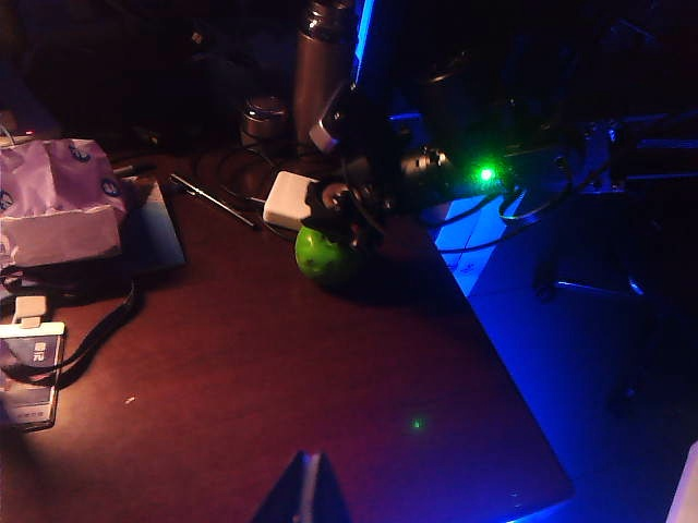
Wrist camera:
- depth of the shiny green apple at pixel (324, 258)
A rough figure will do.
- 0.53 metres
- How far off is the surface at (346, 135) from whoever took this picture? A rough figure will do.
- 0.43 metres
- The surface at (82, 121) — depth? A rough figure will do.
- 0.68 metres
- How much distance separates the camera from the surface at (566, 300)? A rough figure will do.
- 1.67 metres
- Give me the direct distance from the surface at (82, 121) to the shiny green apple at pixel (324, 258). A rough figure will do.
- 0.41 metres
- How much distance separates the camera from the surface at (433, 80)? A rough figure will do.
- 0.37 metres
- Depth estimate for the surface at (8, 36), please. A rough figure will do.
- 0.75 metres
